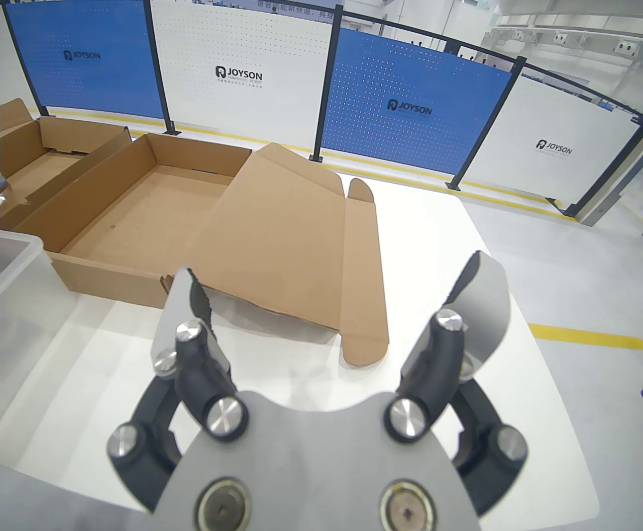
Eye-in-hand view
In the comparison between the point at (281, 198) and the point at (574, 266), the closer to the camera is the point at (281, 198).
The point at (501, 327) lies at roughly 0.079 m from the camera.
A string stretched from the point at (501, 327) to the point at (281, 198) would measure 0.365 m.
When the point at (577, 300) and the point at (116, 42) are compared by distance to the camera, the closer is the point at (577, 300).
distance from the point at (150, 413) to the point at (574, 266) is roughly 2.748 m
The actual distance between the point at (577, 300) and the point at (192, 421) is close to 2.345 m.
